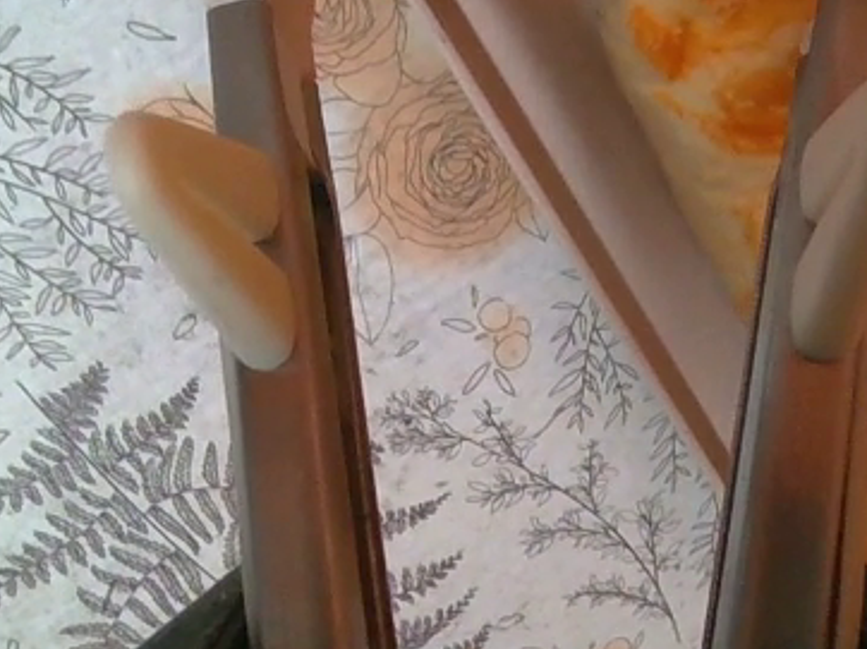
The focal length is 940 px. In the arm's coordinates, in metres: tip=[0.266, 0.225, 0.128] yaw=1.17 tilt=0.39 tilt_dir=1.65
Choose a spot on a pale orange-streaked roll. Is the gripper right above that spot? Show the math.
Pale orange-streaked roll: at (712, 58)
Where the gripper would land: (542, 593)
Gap right in the image: about 0.063 m
Gap up in the image: about 0.048 m
Image right, in the arm's axes = (cos(yaw), sin(yaw)) = (cos(1.17), sin(1.17)) = (0.390, 0.921)
Image up, in the arm's axes = (-sin(yaw), cos(yaw)) = (-0.921, 0.390)
Move = gap right * image right + gap up * image up = 0.063 * (0.390, 0.921) + 0.048 * (-0.921, 0.390) = (-0.020, 0.077) m
Goal = tip + move = (0.266, 0.225) + (-0.020, 0.077) = (0.246, 0.302) m
Length of the move = sqrt((-0.020)^2 + 0.077^2) = 0.080 m
Lined up (within 0.02 m)? 0.080 >= 0.02, so no
